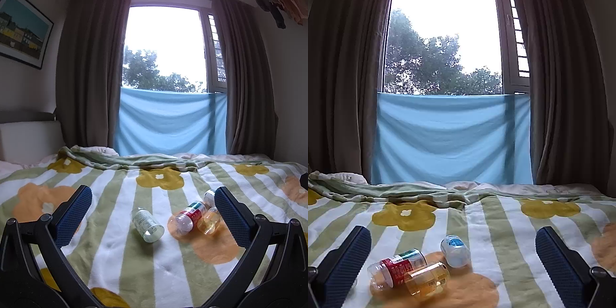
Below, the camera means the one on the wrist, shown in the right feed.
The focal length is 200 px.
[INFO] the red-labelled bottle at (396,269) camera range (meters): 0.363
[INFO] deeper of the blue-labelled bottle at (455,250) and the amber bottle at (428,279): blue-labelled bottle
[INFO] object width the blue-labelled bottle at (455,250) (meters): 0.055
